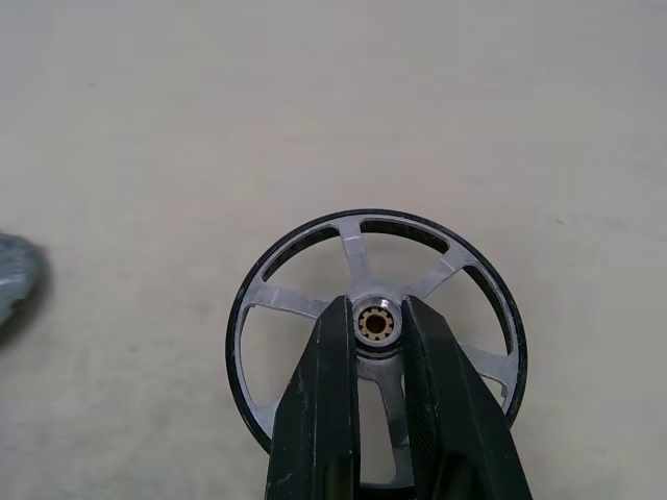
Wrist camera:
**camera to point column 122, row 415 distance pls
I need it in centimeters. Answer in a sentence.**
Looking through the camera, point column 122, row 415 is about 13.6cm away.

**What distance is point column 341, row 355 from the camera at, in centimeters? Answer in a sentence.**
Seen from the camera, point column 341, row 355 lies at a depth of 7.6cm.

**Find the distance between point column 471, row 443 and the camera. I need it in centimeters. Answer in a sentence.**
Along the camera's viewing axis, point column 471, row 443 is 6.2cm out.

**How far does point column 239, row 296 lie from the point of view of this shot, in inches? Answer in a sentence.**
The distance from the camera to point column 239, row 296 is 3.9in.

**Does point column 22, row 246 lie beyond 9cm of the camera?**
yes

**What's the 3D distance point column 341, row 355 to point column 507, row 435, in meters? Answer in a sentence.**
Measured in 3D, the distance from point column 341, row 355 to point column 507, row 435 is 0.030m.

